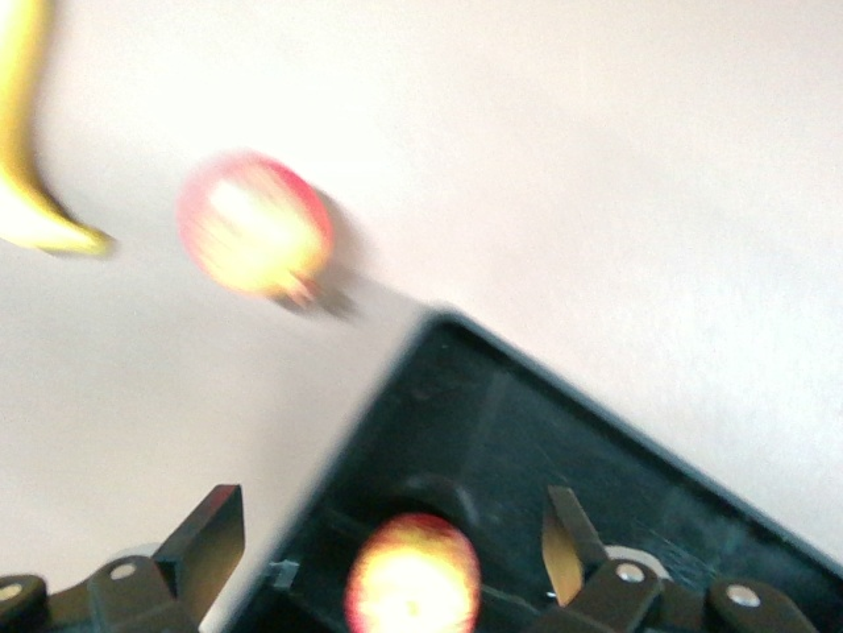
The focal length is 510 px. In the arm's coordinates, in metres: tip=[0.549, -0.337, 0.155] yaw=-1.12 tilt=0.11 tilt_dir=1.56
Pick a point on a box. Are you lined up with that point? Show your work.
Box: pixel (593, 450)
Where the gripper would land: (435, 410)
Gap right in the picture ≈ 0.098 m
Gap up in the picture ≈ -0.024 m
Picture right, in the arm's axes = (cos(yaw), sin(yaw)) = (cos(-1.12), sin(-1.12)) = (0.436, -0.900)
Picture up, in the arm's axes = (-sin(yaw), cos(yaw)) = (0.900, 0.436)
Move = gap right * picture right + gap up * picture up = 0.098 * (0.436, -0.900) + (-0.024) * (0.900, 0.436) = (0.021, -0.099) m
New position = tip + move = (0.549, -0.337) + (0.021, -0.099) = (0.570, -0.436) m
Length of the move = sqrt(0.021^2 + (-0.099)^2) = 0.101 m
Lined up (within 0.02 m)? 0.101 >= 0.02, so no
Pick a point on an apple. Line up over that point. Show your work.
Apple: pixel (414, 576)
Where the gripper would land: (435, 410)
Gap right in the picture ≈ -0.006 m
Gap up in the picture ≈ -0.075 m
Picture right, in the arm's axes = (cos(yaw), sin(yaw)) = (cos(-1.12), sin(-1.12)) = (0.436, -0.900)
Picture up, in the arm's axes = (-sin(yaw), cos(yaw)) = (0.900, 0.436)
Move = gap right * picture right + gap up * picture up = -0.006 * (0.436, -0.900) + (-0.075) * (0.900, 0.436) = (-0.070, -0.027) m
New position = tip + move = (0.549, -0.337) + (-0.070, -0.027) = (0.479, -0.364) m
Length of the move = sqrt((-0.070)^2 + (-0.027)^2) = 0.075 m
Lined up before the move (within 0.02 m)? 0.075 >= 0.02, so no
